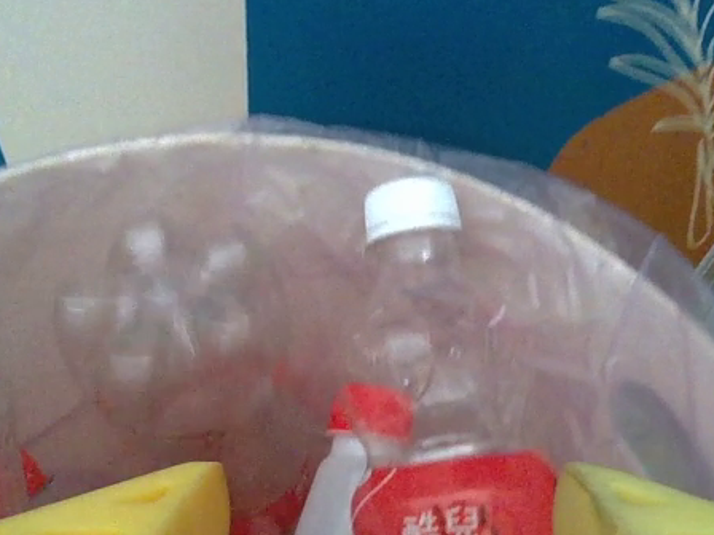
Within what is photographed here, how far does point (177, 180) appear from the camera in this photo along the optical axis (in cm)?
20.4

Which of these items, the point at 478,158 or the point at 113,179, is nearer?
the point at 113,179

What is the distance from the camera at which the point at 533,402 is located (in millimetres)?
221

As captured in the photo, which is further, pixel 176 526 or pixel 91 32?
pixel 91 32

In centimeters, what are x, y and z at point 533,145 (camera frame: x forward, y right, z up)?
(29.4, 8.4, 5.8)

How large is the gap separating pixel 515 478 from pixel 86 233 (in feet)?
0.484

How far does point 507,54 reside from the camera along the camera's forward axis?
0.856 feet

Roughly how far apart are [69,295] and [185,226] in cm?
4.3

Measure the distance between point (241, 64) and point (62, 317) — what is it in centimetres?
13.0

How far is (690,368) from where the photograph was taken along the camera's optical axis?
0.559 feet

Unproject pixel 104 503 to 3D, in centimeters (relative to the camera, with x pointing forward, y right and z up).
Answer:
(7.8, -3.1, -2.9)

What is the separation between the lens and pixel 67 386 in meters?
0.229

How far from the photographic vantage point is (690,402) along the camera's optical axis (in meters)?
0.172

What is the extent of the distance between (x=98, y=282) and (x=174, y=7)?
0.389 ft

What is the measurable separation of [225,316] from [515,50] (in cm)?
16.1

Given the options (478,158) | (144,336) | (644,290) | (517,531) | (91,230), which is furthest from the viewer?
(478,158)

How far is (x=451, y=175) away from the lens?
7.89 inches

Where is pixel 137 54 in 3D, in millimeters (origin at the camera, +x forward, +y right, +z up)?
(272, -94, 91)

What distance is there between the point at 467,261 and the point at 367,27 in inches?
4.37

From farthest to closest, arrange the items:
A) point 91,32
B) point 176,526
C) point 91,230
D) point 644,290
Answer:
point 91,32
point 91,230
point 644,290
point 176,526

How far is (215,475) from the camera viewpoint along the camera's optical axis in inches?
3.51

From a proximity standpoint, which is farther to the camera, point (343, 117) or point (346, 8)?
point (343, 117)

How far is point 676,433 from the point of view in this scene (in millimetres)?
177
